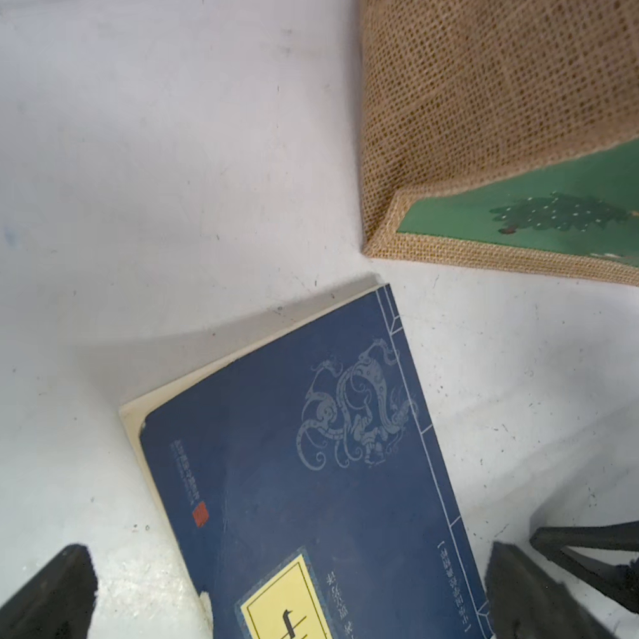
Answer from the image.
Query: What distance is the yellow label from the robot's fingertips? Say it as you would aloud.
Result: Nine centimetres
